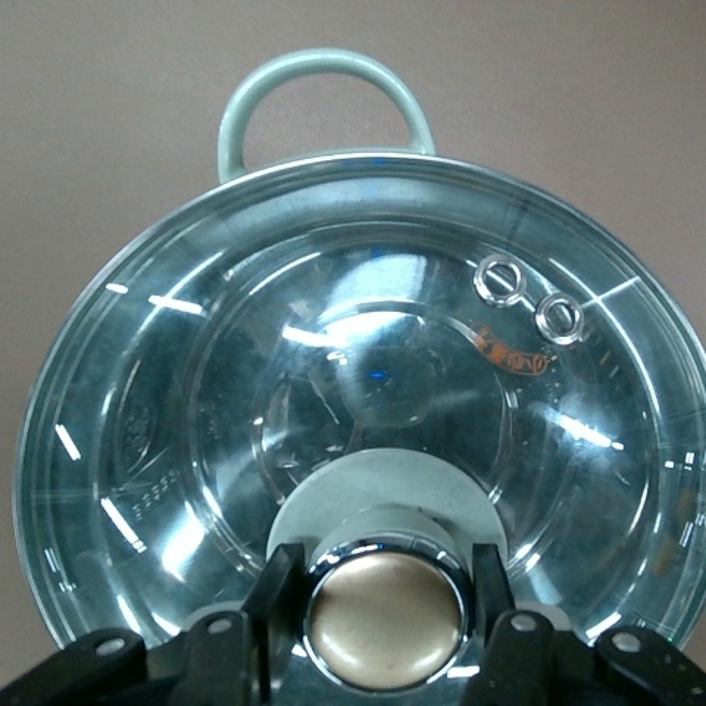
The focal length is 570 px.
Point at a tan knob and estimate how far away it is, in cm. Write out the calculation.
Location: (386, 625)
Edges: (305, 621), (465, 621)
Size in the image = 465 - 305 = 160 px
True size ≈ 3.9 cm
Distance = focal length × true size / size in the image = 570 × 3.9 / 160 = 13.9 cm
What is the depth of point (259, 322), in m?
0.194
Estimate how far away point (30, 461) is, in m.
0.184
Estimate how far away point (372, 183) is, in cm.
17.0
